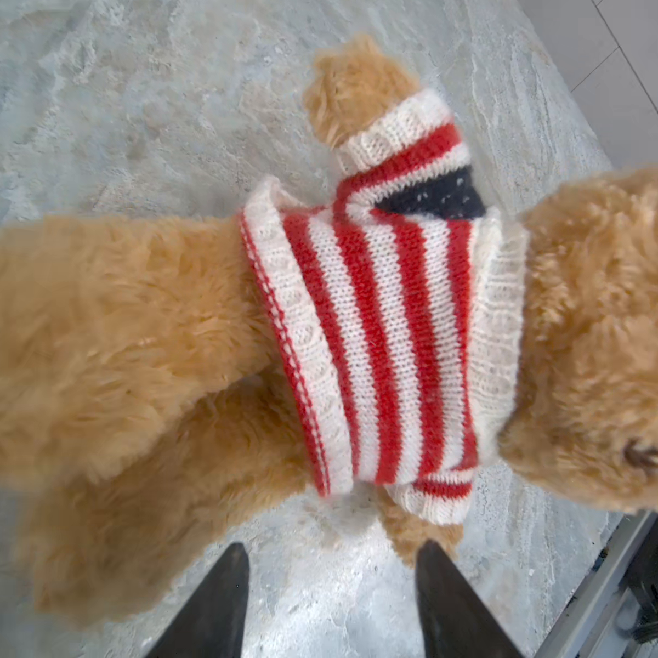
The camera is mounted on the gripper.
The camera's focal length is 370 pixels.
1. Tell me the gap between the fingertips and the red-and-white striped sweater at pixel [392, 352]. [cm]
6.1
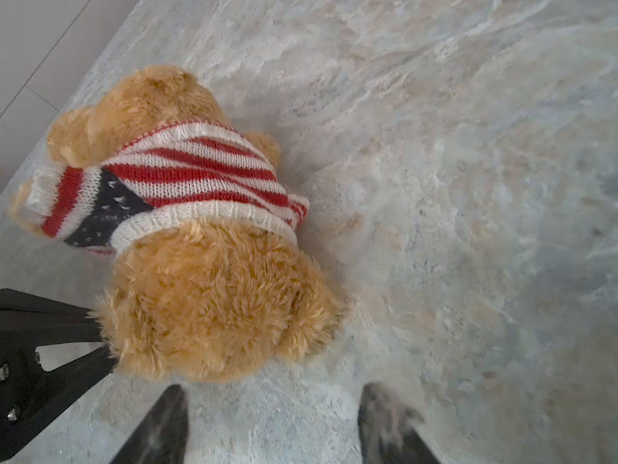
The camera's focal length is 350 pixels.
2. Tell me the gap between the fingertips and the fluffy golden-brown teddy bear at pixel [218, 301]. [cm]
7.1
